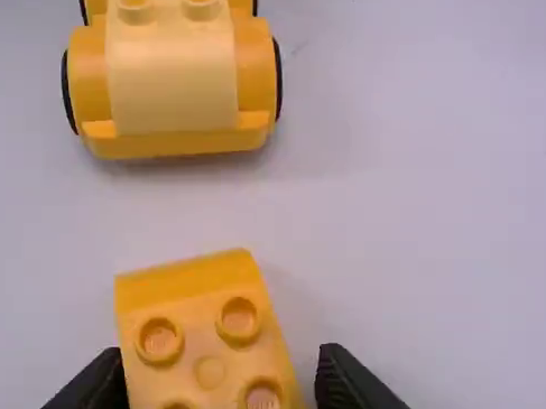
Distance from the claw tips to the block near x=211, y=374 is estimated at 0.4 inches.
